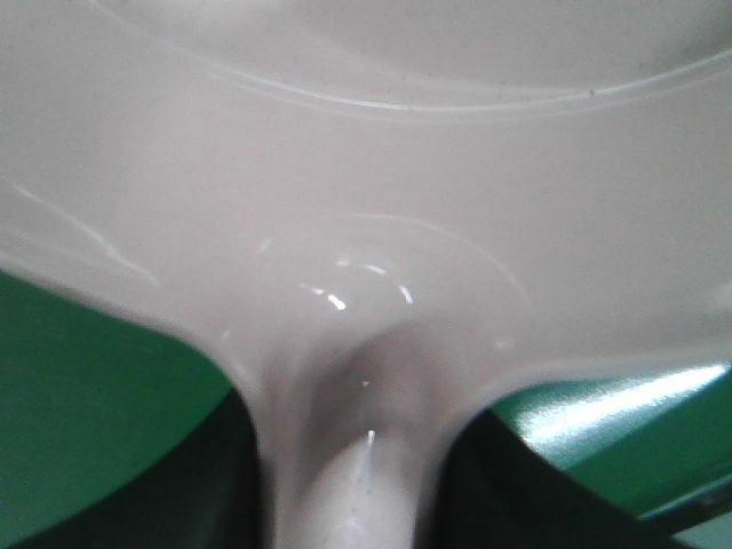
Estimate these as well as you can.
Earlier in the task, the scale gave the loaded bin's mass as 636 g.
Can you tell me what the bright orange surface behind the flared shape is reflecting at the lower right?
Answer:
The surface behind the flared shape is green, not orange, and it shows a bright white glare whose source isn't visible.
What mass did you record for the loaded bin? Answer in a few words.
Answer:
636 g
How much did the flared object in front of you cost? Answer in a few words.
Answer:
Can't tell from the photo.
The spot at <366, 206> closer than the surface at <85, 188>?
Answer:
No.
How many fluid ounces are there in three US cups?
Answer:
Three US cups equal 24 US fluid ounces.
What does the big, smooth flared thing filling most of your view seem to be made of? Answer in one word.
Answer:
Silicone
